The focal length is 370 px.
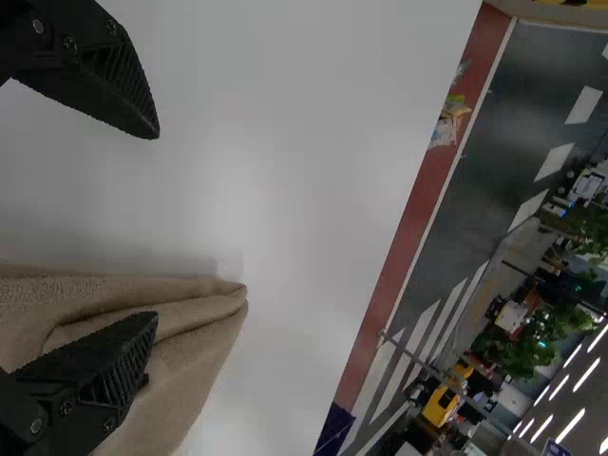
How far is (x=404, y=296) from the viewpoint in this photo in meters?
3.776

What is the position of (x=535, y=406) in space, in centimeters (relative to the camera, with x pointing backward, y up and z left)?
(-1008.5, -497.2, -633.6)

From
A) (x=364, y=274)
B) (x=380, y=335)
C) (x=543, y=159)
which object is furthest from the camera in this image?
(x=543, y=159)

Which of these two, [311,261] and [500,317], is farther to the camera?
[500,317]

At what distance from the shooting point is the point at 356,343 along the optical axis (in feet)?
11.290

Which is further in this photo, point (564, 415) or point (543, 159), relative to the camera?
point (564, 415)

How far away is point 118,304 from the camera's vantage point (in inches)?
10.56

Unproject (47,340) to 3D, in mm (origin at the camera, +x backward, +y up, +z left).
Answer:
(-241, -76, 167)

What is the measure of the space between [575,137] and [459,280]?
374.6 centimetres

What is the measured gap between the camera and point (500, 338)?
972.9 centimetres

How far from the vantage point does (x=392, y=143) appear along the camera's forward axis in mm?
465

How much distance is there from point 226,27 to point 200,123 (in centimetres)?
6.6

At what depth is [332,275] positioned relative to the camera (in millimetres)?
523

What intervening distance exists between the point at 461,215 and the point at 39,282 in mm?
4032

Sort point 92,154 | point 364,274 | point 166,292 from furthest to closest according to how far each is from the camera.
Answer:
point 364,274, point 166,292, point 92,154

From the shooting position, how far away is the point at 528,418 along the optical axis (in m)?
9.992

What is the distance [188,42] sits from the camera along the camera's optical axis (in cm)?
23.1

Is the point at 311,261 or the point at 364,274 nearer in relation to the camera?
the point at 311,261

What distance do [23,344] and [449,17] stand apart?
496mm

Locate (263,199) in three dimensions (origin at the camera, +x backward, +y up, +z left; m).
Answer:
(-0.350, 0.024, 0.037)

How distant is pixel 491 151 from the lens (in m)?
3.558

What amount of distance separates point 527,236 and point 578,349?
548.2 cm

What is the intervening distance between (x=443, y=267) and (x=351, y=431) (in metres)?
2.564
